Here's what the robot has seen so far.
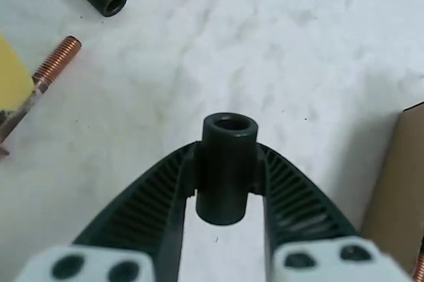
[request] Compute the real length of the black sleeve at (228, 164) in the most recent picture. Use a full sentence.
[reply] Judging from the image, the black sleeve at (228, 164) in the most recent picture is about 4.2 cm long.
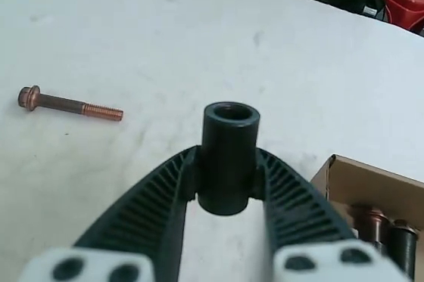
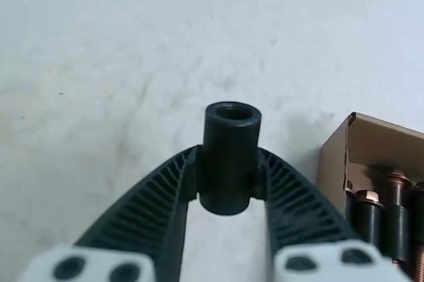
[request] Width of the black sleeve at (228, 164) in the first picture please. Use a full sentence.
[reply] For the black sleeve at (228, 164) in the first picture, the width is 2.1 cm.
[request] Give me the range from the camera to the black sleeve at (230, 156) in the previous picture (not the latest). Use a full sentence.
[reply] The black sleeve at (230, 156) in the previous picture (not the latest) has a depth from the camera of 12.0 cm.
